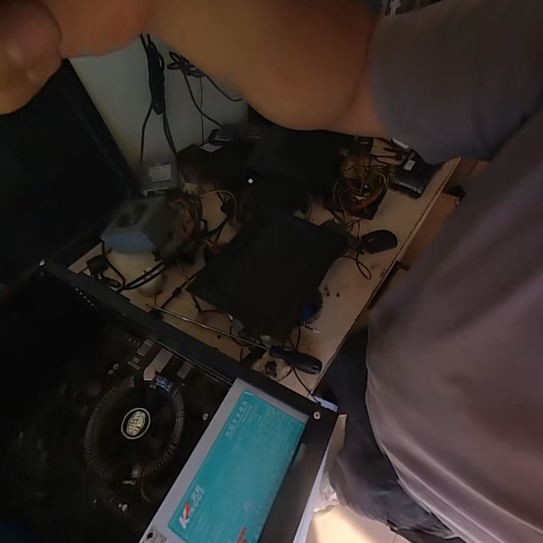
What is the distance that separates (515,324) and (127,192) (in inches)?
31.67

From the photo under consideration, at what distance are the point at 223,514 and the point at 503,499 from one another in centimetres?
19.4

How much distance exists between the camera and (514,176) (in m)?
0.203

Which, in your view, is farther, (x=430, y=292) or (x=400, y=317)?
(x=400, y=317)

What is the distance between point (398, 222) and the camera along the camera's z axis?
772 mm

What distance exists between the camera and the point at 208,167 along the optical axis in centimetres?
84.9

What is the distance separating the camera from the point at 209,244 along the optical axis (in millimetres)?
674

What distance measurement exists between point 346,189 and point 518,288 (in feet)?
2.156

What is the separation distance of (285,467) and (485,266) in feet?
0.686

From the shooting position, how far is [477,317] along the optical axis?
222 millimetres

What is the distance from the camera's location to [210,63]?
164 millimetres

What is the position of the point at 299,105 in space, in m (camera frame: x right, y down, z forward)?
(0.023, -0.135, 0.241)

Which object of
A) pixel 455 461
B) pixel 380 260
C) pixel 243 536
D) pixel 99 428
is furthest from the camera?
pixel 380 260

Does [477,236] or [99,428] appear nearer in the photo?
[477,236]

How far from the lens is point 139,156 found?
2.361 ft

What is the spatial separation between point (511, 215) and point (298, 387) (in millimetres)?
453

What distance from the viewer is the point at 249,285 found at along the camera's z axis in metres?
0.619

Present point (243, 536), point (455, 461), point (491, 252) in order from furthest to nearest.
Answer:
point (455, 461), point (491, 252), point (243, 536)

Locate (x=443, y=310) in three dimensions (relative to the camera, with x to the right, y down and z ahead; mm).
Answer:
(151, 34, 259)

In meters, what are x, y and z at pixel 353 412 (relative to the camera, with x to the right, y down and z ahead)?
(0.160, 0.274, 0.574)

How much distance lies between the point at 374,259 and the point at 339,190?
0.715 feet

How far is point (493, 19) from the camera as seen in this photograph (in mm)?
186

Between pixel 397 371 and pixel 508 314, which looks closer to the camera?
pixel 508 314
